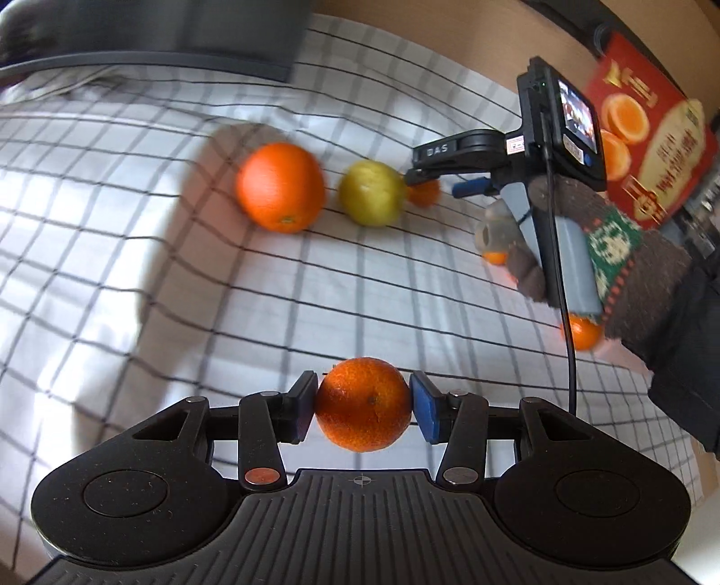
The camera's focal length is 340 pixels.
Need depth of the checked cloth at pixel [135, 252] from the camera.
Answer: 180 mm
Give me the depth of the lemon at pixel [371, 192].
Answer: 275 mm
Estimate depth: the mandarin at pixel [362, 404].
Answer: 120 mm
So which is further, pixel [107, 207] or pixel [596, 382]?
Answer: pixel [596, 382]
how far between the mandarin at pixel [362, 404] and the lemon at pixel [371, 192]
Answer: 201 mm
Checking: how far is pixel [125, 231] from my camera right now?
Answer: 187 mm
Check whether the distance from the camera to pixel [295, 307] is below 390 mm. Write 1 for yes and 0 for no.
Answer: 1
Distance between the checked cloth at pixel [135, 252] and pixel [107, 207] please
Answer: 57 mm
